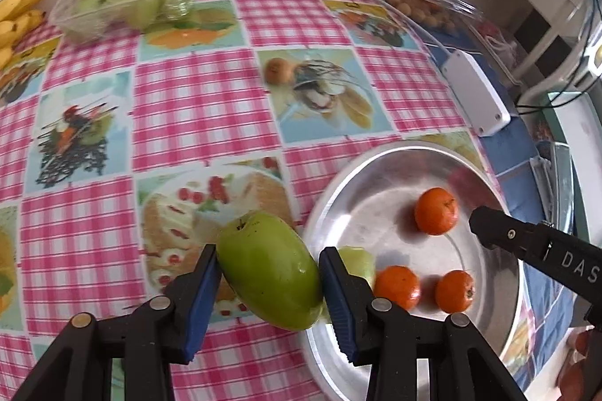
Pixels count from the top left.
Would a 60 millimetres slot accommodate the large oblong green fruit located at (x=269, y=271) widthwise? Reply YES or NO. YES
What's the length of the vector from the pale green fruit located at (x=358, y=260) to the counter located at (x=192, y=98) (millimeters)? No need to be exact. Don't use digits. One hundred ninety-one millimetres
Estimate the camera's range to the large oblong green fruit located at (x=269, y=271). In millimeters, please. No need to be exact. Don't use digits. Ninety-two millimetres
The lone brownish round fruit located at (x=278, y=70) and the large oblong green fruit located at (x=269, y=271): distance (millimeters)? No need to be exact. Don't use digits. One hundred ninety millimetres
